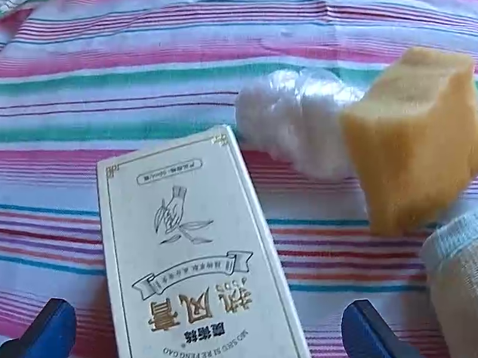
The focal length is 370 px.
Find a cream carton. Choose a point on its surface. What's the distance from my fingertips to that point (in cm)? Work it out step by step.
Where the fingertips would meet: at (211, 301), depth ≈ 12.9 cm
Cream carton: at (202, 284), depth ≈ 10.3 cm
Forward = object depth − fingertip depth = 10.3 − 12.9 = -2.6 cm
Right of the fingertips ≈ -0.3 cm
Down from the fingertips ≈ -1.2 cm
Total distance = √(forward² + right² + down²) = √((-2.6)² + (-0.3)² + (-1.2)²) = 2.9 cm
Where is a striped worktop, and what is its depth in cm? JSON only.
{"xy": [151, 69], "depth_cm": 22.7}
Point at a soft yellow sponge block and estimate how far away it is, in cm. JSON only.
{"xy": [419, 135], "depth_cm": 11.5}
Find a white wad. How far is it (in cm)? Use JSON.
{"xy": [288, 129], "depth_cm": 15.8}
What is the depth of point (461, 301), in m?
0.103
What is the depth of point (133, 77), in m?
0.226
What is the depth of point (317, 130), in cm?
15.1
